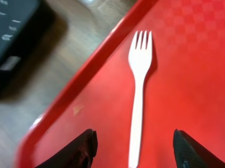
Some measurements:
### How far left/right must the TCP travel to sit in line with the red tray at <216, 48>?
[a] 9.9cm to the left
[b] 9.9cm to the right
b

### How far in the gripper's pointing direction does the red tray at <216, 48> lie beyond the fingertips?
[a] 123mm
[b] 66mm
a

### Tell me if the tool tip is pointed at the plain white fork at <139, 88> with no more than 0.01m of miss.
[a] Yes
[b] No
b

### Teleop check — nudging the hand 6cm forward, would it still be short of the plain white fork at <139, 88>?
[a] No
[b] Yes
b

